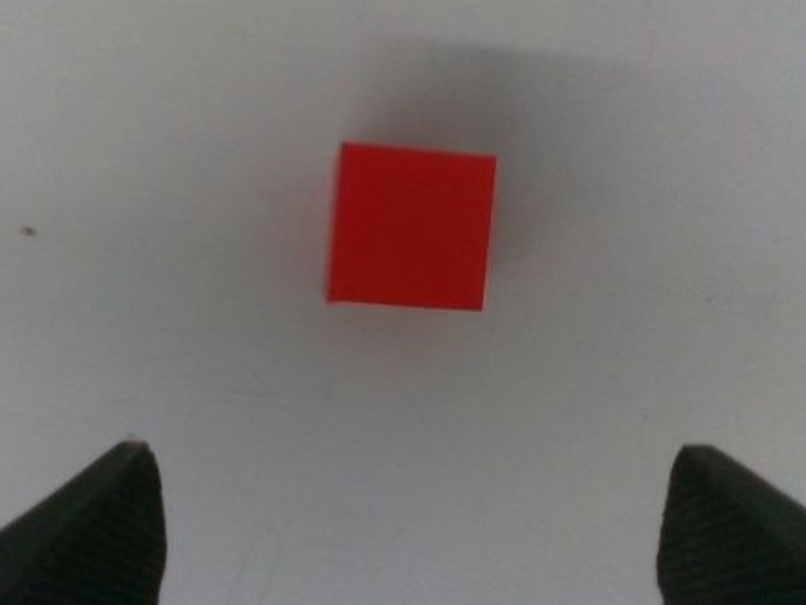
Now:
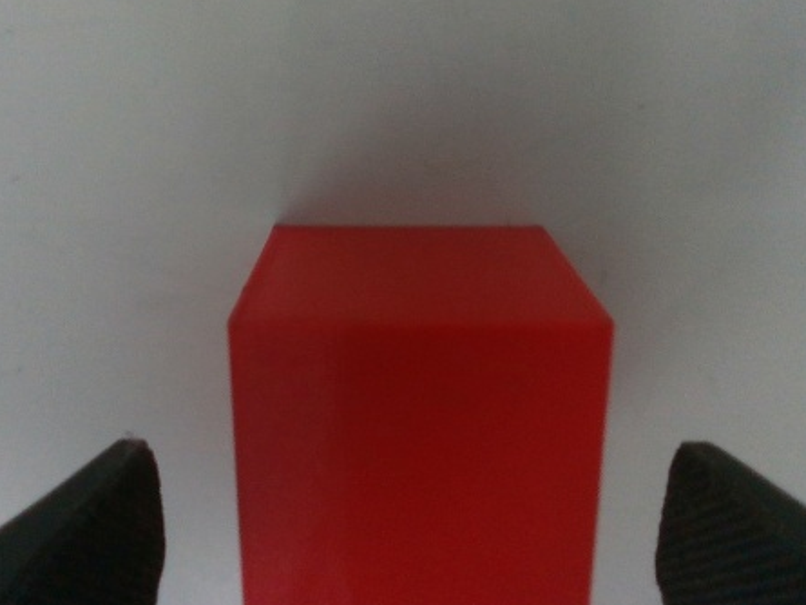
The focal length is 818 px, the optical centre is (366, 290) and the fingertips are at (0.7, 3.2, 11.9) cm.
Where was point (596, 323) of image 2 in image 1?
[486, 156]
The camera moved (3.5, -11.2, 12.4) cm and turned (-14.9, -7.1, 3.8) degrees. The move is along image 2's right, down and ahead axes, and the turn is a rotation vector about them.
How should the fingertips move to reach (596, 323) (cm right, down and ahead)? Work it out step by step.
Match in image 1: (486, 156)
Lens distortion: small
Without the rotation = (486, 156) rotated by (14.9, 7.1, -3.8) degrees = (590, -98)
Disparity in y = -98 − 323 = -421 px
Pixels from centre = -98 − 290 = -388 px
Depth = (focal length × move down − pixels from centre × move ahead) ÷ disparity = (818 × (-11.2) − (-388) × 12.4) ÷ (-421) = (-9161.6 − (-4811.2)) ÷ (-421) = -4350.4 ÷ (-421) = 10.3 cm
Right of the camera = (x − centre x) × depth ÷ focal length = (596 − 366) × 10.3 ÷ 818 = 2.9 cm
Down from the camera = (y − centre y) × depth ÷ focal length = (323 − 290) × 10.3 ÷ 818 = 0.4 cm
Offset = (right, down, depth) − fingertips = (2.9, 0.4, 10.3) − (0.7, 3.2, 11.9) = (2.2, -2.8, -1.6) cm
Between the fingers? no
